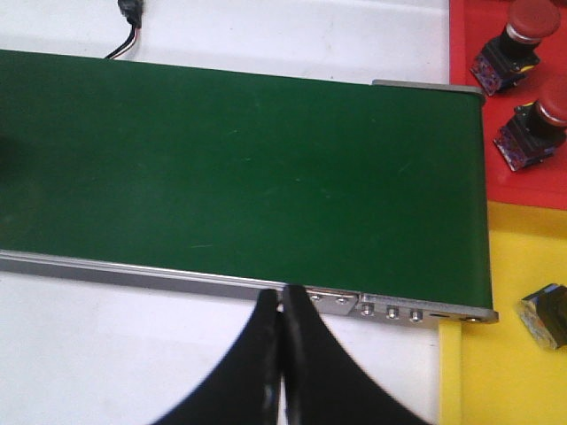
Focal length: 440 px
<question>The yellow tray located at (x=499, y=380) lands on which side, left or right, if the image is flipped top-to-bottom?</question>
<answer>Right.</answer>
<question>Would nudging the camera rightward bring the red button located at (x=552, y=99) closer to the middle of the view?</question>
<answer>Yes.</answer>
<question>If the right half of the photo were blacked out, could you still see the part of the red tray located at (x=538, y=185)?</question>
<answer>No.</answer>
